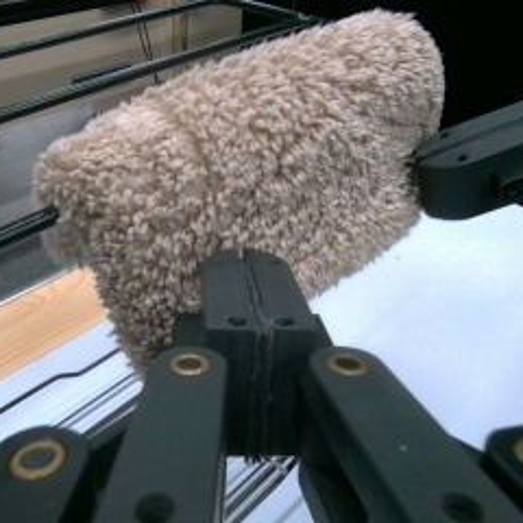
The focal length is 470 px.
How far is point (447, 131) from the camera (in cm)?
15.5
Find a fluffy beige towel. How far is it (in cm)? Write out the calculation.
Location: (251, 157)
Opposite edges: (205, 66), (309, 296)
Size in pixels = √((309 - 205)² + (296 - 66)²) = 252 px
Actual size ≈ 6.8 cm
Depth = focal length × actual size / size in pixels = 470 × 6.8 / 252 = 12.7 cm
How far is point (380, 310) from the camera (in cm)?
43.5
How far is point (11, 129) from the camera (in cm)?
200.6
